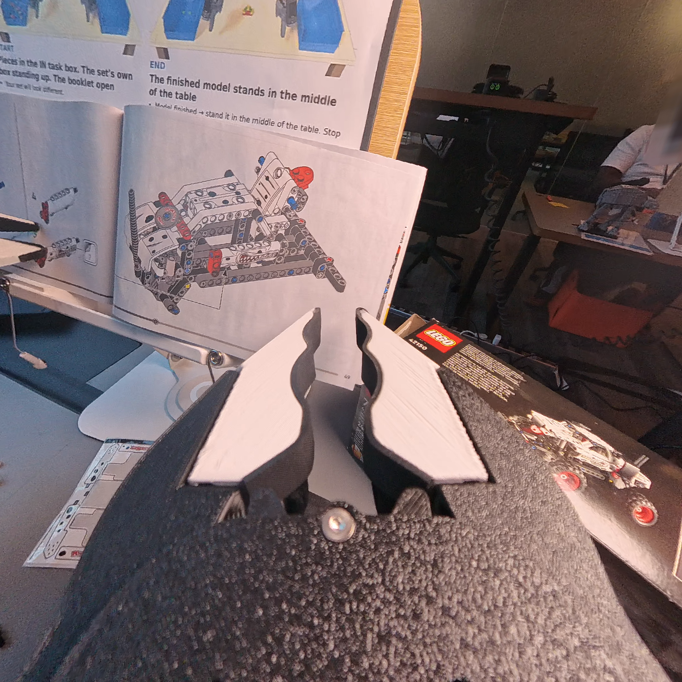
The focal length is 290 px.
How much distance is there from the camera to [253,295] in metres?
0.174

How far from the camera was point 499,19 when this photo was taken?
7.464ft

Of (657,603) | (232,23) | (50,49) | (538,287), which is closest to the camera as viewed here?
(657,603)

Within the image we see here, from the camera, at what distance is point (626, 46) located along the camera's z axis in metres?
2.192

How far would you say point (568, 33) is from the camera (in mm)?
2221

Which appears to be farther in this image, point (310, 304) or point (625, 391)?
point (625, 391)

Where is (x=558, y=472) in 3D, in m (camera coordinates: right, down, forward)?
(0.127, 0.077, 0.167)

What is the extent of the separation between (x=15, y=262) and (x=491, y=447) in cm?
30.5

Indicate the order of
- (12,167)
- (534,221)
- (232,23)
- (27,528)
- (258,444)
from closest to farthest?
(258,444)
(232,23)
(12,167)
(27,528)
(534,221)

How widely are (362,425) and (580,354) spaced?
188.2cm

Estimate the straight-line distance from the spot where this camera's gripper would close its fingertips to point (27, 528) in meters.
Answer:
0.326

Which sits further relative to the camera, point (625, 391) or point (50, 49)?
point (625, 391)

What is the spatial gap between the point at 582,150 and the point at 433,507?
12.493 feet

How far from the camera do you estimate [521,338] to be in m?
1.658

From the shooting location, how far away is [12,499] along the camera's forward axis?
0.836ft

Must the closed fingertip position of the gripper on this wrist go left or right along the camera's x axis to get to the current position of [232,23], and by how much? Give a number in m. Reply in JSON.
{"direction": "left", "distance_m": 0.057}

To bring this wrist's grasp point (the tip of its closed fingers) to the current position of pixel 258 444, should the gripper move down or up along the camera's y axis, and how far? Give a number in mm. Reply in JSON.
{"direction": "down", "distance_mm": 40}

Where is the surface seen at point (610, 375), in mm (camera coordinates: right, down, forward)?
(1399, 182, 1487)

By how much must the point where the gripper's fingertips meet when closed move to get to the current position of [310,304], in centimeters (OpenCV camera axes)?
(-1.8, -0.7, 1.8)

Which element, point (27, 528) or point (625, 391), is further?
point (625, 391)

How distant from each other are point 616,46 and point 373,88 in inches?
143.57

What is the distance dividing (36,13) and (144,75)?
90 millimetres

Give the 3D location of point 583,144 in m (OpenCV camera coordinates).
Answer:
(2.196, -1.784, 2.591)

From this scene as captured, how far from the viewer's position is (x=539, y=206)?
1.421 metres

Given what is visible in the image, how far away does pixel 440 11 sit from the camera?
92.93 inches

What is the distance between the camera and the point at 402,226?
15.4cm

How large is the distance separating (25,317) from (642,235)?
1880mm
